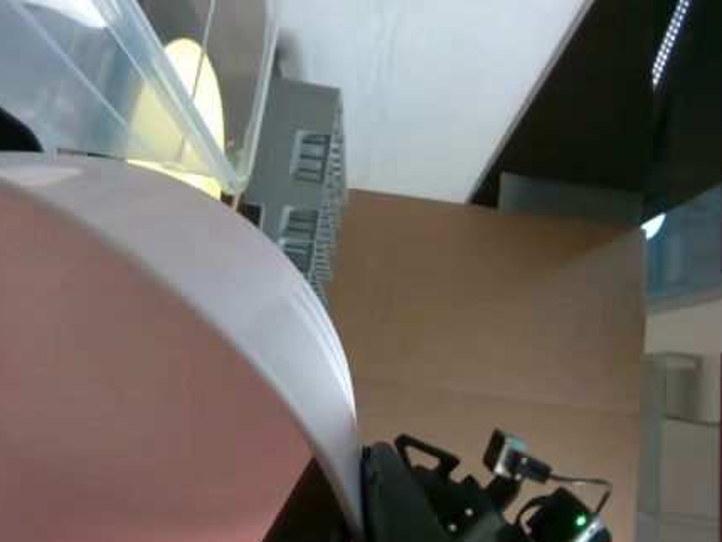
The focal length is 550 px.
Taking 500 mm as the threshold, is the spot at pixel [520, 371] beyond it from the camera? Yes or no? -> Yes.
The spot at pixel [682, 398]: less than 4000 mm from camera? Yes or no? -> Yes.
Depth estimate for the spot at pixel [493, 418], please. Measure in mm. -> It's roughly 1125 mm from the lens.
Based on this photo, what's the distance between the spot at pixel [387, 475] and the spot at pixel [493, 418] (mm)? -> 1116 mm or so.
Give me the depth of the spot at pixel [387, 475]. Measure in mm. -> It's roughly 77 mm from the lens.
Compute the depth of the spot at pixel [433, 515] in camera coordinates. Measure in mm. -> It's roughly 66 mm from the lens.
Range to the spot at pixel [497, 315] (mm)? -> The spot at pixel [497, 315] sits about 1166 mm away.
